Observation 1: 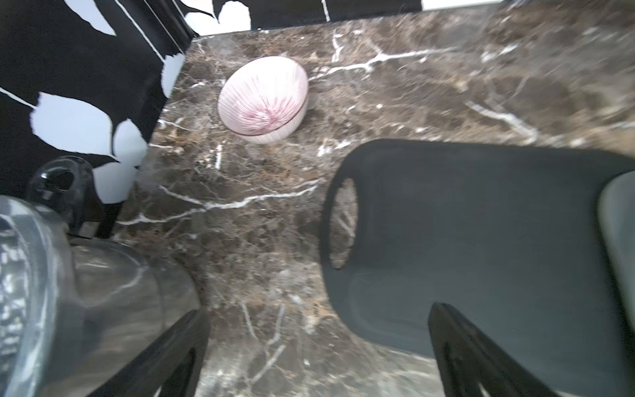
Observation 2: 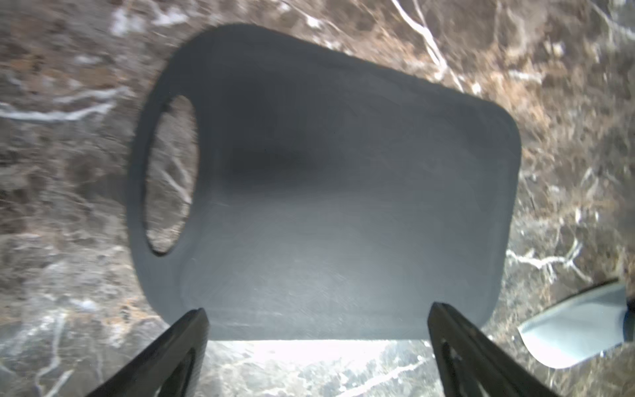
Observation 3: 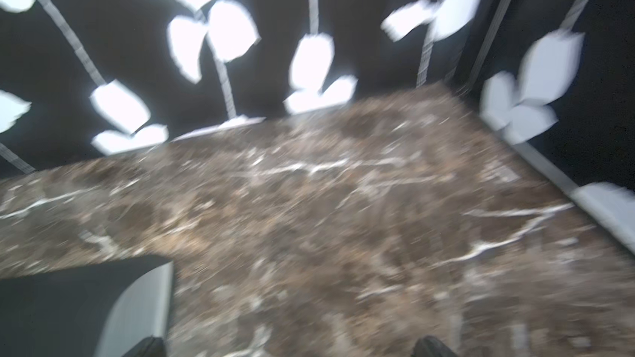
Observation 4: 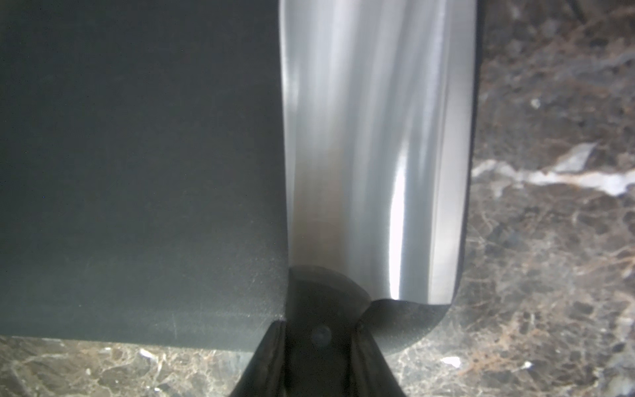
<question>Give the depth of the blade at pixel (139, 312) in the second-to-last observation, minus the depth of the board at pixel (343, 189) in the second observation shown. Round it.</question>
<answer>4 inches</answer>
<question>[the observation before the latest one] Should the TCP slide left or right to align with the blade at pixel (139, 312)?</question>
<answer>Left</answer>
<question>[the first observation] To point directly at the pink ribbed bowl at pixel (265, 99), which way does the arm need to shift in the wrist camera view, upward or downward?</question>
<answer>Up</answer>
